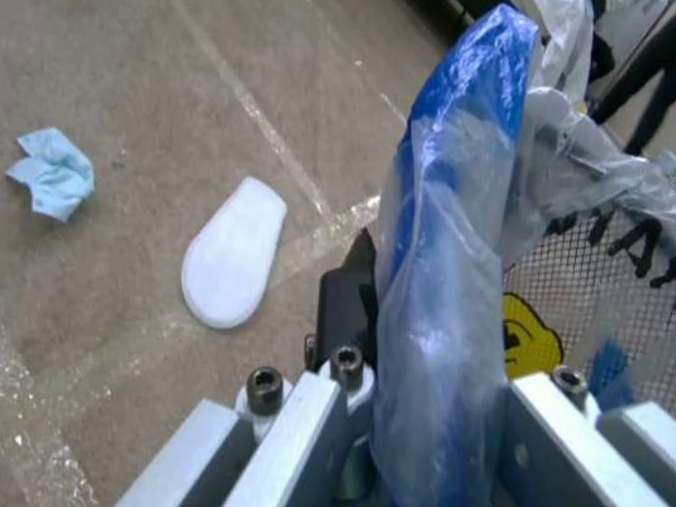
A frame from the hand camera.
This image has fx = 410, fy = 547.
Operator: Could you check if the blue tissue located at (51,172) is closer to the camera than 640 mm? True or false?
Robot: True.
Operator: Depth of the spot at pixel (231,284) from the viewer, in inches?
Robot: 22.4 in.
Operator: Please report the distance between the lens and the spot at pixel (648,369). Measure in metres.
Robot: 0.185 m.
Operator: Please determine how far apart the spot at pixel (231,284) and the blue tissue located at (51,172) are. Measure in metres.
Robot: 0.233 m.
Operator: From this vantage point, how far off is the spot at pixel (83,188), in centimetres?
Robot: 50.7 cm.
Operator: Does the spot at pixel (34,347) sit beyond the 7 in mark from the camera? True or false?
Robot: True.
